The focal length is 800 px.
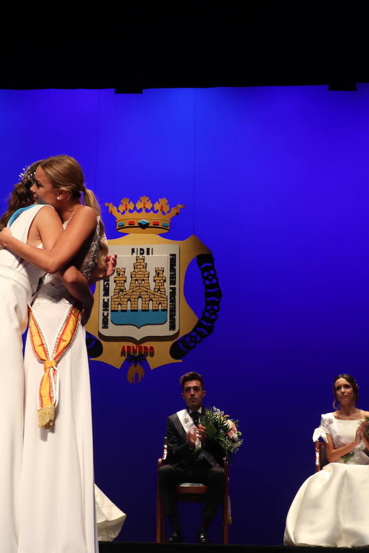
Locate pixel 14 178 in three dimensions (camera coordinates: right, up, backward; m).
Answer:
(-1.53, 0.88, -7.16)

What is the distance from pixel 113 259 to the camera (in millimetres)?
3168

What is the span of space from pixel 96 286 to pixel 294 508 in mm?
2650

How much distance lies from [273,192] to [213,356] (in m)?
1.51

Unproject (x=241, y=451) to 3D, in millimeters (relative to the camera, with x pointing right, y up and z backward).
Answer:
(466, -1435, -6646)

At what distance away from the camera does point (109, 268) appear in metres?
3.18

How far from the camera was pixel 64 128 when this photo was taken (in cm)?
721

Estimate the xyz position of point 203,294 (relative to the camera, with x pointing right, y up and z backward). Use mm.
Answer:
(161, -153, -6927)

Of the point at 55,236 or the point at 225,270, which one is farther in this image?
the point at 225,270

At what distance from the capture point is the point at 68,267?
2.94 m

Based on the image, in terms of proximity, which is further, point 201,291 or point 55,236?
point 201,291

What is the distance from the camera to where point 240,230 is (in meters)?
6.97

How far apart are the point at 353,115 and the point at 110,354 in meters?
2.98

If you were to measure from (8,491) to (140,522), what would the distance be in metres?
4.12

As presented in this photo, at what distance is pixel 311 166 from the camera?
7030mm

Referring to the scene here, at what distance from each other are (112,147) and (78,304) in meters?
4.34

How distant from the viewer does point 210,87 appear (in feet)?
23.6

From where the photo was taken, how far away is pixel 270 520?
653 centimetres

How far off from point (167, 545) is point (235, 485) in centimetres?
209

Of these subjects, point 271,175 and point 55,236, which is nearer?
point 55,236

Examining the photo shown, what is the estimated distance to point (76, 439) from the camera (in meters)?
2.85

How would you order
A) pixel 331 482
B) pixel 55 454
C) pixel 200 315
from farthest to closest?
pixel 200 315, pixel 331 482, pixel 55 454

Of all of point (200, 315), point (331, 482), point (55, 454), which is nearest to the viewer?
point (55, 454)
